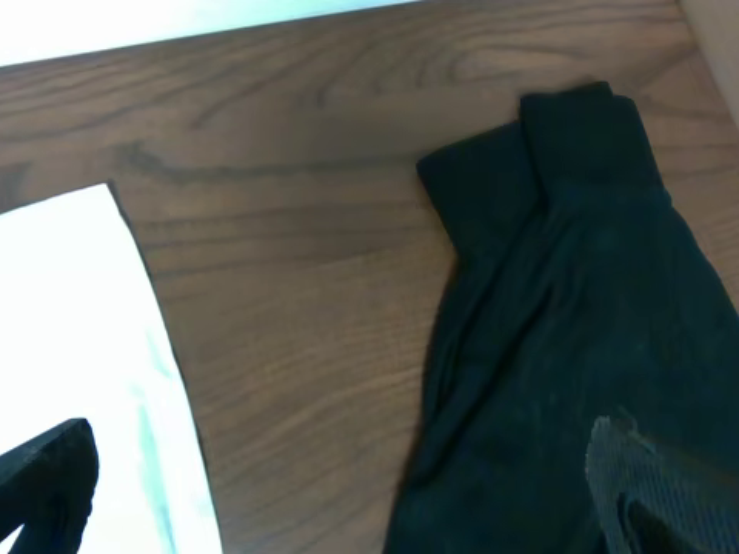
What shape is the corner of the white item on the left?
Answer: Roughly a right angle
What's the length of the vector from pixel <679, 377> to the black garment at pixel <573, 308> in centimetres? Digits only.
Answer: 7.4
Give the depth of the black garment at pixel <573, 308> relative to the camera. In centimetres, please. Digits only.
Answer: 29.5
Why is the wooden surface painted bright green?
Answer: The wooden surface isn't green; it is brown with a visible wood grain.
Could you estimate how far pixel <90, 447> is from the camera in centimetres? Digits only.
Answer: 9.1
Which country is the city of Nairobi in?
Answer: Nairobi is in Kenya.
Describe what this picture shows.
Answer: A dark, crumpled piece of fabric lies on a brown wood-grain surface, with a flat white item to its left and dark gripper fingers at the lower edges.
